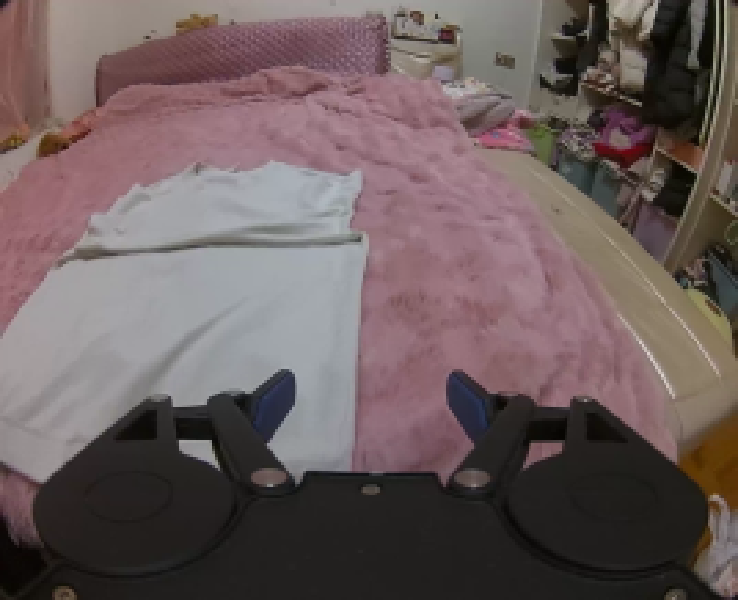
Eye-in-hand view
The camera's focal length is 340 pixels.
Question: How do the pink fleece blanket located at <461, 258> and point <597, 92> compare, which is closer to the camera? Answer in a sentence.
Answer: Between the pink fleece blanket located at <461, 258> and point <597, 92>, the one closer to the camera is the pink fleece blanket located at <461, 258>.

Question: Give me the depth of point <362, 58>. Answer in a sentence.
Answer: Point <362, 58> lies at roughly 1681 millimetres from the camera.

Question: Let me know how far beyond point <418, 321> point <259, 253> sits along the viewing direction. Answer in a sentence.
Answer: In this image, point <259, 253> is behind point <418, 321> by roughly 96 millimetres.

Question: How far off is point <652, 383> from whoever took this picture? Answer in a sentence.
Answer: The distance between the lens and point <652, 383> is 252 millimetres.

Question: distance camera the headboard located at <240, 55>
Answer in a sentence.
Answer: The depth of the headboard located at <240, 55> is 1554 millimetres.

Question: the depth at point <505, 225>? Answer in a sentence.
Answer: As far as I can tell, point <505, 225> is 448 millimetres from the camera.

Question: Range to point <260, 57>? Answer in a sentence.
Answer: From the viewpoint of this photo, point <260, 57> is 1584 millimetres away.

